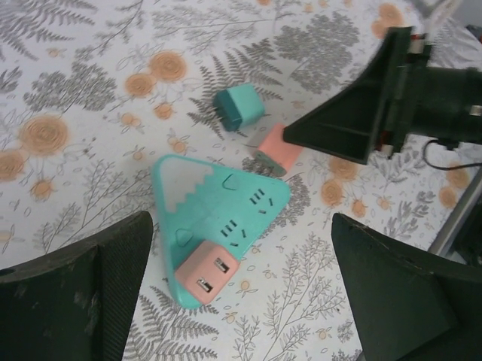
Does the teal socket block located at (238, 104) fail to be farther from the lens than the pink plug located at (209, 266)?
no

Suppose you list the objects from nearest to farthest relative to the camera. Is the pink plug listed later than the teal socket block located at (238, 104)?
no

